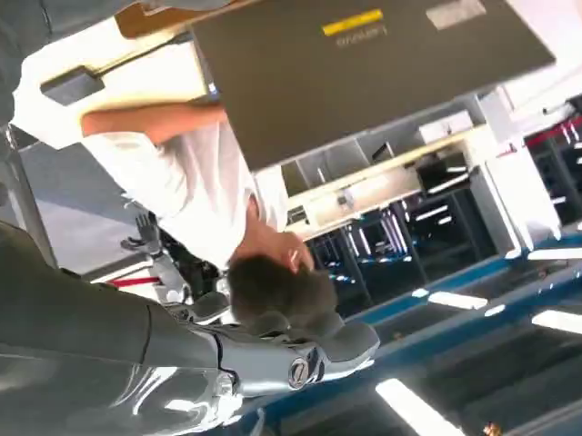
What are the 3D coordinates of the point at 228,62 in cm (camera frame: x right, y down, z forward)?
(-7.1, -17.6, 44.2)

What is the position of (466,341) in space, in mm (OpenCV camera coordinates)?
(1764, 1250, 4003)

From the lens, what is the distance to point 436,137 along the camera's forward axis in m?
2.746

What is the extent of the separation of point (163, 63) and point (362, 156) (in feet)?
7.789

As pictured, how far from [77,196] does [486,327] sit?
3.975m

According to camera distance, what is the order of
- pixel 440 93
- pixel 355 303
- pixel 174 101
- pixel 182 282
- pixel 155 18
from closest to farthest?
pixel 155 18 < pixel 440 93 < pixel 174 101 < pixel 182 282 < pixel 355 303

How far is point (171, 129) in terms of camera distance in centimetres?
67.4

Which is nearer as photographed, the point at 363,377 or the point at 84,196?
the point at 84,196

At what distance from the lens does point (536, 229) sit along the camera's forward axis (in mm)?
5556

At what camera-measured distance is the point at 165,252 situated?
1970mm

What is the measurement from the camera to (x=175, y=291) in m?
1.929

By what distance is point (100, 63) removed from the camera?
51.9cm

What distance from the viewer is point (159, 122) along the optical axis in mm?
659

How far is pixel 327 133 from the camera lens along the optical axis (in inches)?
15.97

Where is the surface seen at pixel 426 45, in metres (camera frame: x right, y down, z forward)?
(0.151, -0.192, 0.444)

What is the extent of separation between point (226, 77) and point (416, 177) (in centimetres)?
285.6

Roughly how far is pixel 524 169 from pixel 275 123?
6.080 meters

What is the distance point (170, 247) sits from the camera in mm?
2022

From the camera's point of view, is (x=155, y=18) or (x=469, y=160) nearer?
(x=155, y=18)

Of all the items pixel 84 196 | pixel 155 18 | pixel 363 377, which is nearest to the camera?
pixel 155 18

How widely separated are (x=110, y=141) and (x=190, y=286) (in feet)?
4.791

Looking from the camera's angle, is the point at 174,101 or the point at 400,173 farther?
the point at 400,173

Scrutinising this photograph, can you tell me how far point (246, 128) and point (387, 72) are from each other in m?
0.166
